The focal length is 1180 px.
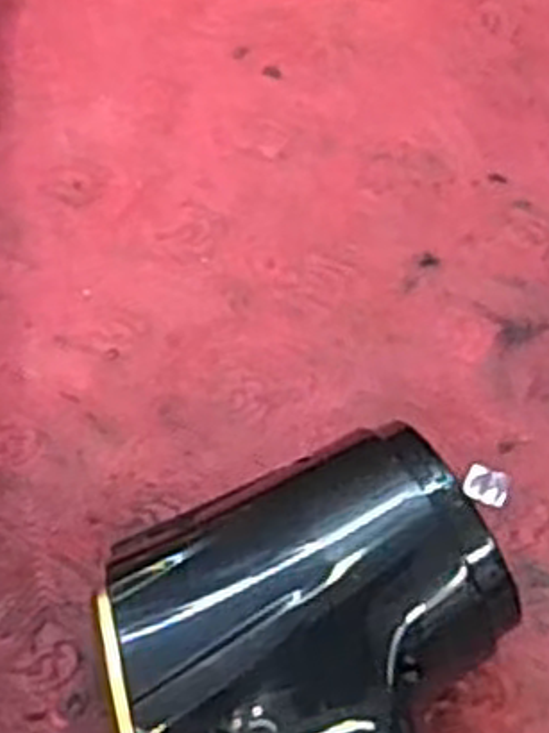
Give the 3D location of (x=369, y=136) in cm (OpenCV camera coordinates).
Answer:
(3.2, -7.7, 38.8)

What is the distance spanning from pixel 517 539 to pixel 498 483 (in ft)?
0.050

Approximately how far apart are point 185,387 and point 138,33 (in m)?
0.153

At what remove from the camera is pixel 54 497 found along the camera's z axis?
1.069ft

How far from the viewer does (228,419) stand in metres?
0.339

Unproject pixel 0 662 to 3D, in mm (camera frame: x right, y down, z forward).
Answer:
(-67, 71, 298)

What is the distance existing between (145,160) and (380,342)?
0.108m

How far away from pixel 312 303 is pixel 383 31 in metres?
0.122

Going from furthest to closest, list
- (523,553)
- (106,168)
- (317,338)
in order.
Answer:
(106,168) → (317,338) → (523,553)

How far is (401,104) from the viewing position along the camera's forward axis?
39.5cm

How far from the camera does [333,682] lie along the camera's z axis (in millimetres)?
251

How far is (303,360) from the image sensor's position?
13.64 inches

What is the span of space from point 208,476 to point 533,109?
0.169 metres

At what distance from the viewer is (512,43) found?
0.410 meters

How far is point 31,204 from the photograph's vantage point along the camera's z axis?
384mm

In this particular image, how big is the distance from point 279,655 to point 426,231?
158 mm

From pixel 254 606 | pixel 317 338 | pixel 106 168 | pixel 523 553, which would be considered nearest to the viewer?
pixel 254 606

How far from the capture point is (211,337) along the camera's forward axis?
353 mm

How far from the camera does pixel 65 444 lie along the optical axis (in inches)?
13.18

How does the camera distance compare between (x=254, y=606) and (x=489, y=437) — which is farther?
(x=489, y=437)

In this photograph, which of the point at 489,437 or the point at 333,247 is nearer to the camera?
the point at 489,437

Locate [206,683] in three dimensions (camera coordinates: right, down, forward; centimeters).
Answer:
(-1.4, 6.4, 25.1)
